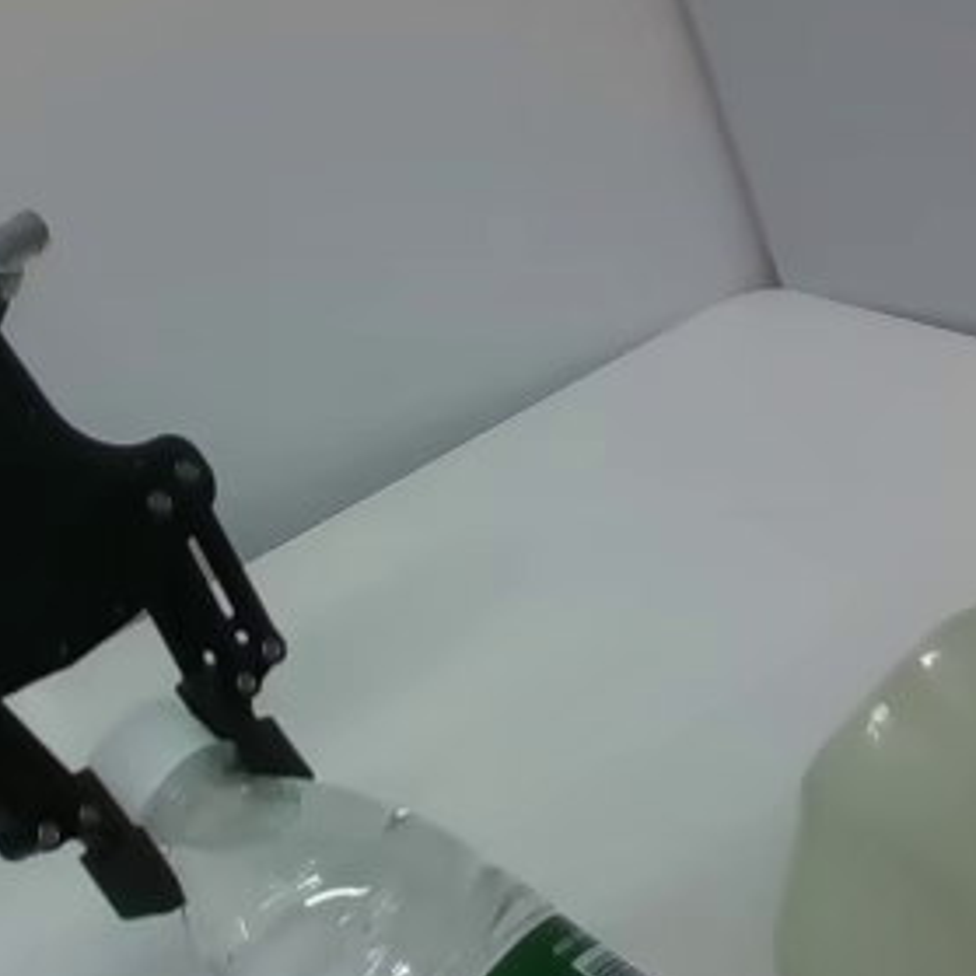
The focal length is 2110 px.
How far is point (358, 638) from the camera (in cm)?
76.2
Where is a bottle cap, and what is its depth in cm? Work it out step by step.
Position in the image: (155, 739)
Edges: (109, 788), (191, 717)
Apparent span = √((191 - 109)² + (788 - 717)²) = 108 px
Actual span ≈ 2.4 cm
Distance = focal length · actual span / apparent span = 2110 · 2.4 / 108 = 46.9 cm
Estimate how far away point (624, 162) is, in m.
0.857
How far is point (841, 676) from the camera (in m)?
0.613
